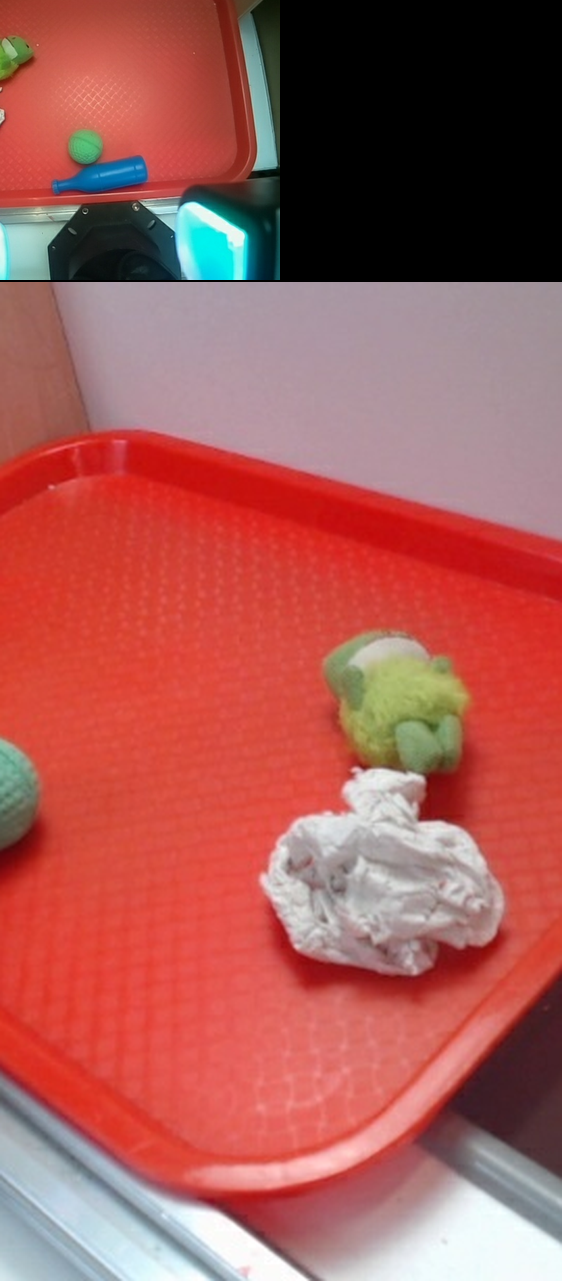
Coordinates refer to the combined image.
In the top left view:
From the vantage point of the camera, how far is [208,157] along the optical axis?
1.032 feet

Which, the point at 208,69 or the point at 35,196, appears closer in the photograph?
the point at 35,196

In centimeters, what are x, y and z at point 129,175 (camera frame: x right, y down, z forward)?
(-1.1, 4.0, 26.9)

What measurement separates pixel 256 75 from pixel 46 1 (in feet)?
1.02

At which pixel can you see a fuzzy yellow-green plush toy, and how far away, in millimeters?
(4,58), 246 millimeters

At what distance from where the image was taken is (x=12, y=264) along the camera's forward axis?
0.857 feet

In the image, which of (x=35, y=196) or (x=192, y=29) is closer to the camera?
(x=35, y=196)

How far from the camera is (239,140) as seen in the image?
32.4 centimetres

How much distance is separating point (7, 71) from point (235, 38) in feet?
0.96

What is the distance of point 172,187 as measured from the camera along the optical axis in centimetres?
29.0

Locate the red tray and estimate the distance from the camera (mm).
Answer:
(164, 48), 314 mm

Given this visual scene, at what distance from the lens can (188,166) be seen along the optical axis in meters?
0.31

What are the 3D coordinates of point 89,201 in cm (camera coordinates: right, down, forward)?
(-5.7, 7.1, 26.8)

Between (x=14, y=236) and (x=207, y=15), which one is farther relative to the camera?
(x=207, y=15)

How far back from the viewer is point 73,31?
0.29m

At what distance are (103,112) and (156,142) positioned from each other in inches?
2.97

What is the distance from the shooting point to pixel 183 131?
310mm

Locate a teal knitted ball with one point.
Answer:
(86, 146)

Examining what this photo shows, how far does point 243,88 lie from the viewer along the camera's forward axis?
0.32m

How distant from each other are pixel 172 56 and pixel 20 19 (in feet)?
0.67

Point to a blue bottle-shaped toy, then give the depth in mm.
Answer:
(101,175), 262 mm
